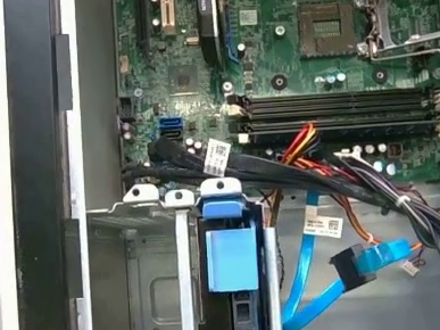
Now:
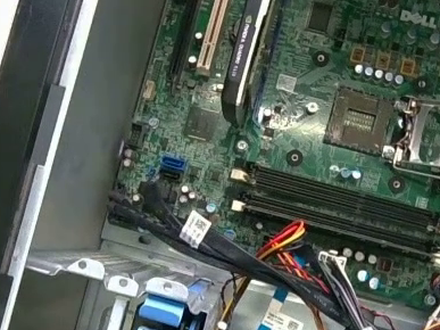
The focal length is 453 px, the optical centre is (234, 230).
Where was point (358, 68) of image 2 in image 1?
out of view
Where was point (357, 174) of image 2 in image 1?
[342, 77]
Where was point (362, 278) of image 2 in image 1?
[378, 168]
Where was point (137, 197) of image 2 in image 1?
[147, 163]
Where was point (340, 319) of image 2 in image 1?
[374, 200]
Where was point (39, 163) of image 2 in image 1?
[67, 109]
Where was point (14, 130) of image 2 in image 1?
[36, 83]
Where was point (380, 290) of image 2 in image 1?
[398, 176]
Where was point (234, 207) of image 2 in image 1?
[241, 140]
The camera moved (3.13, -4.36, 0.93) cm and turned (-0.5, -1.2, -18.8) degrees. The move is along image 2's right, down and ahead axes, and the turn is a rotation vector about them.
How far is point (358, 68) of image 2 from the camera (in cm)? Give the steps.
In image 1: out of view, so can't triangulate
Depth ≈ 31.7 cm
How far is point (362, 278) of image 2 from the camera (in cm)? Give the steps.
In image 1: (378, 168)
Lens distortion: small
With the camera's turn undone = (378, 168) rotated by (0.5, 1.2, 18.8) degrees = (402, 215)
Parallax in y = 215 - 278 = -63 px
Pixels from centre = 215 - 230 = -15 px
Depth = (focal length × move down - pixels from centre × move ahead) / parallax = (453 × (-4.36) - (-15) × 0.93) / (-63) = (-1975.08 - (-13.95)) / (-63) = -1961.13 / (-63) = 31.1 cm
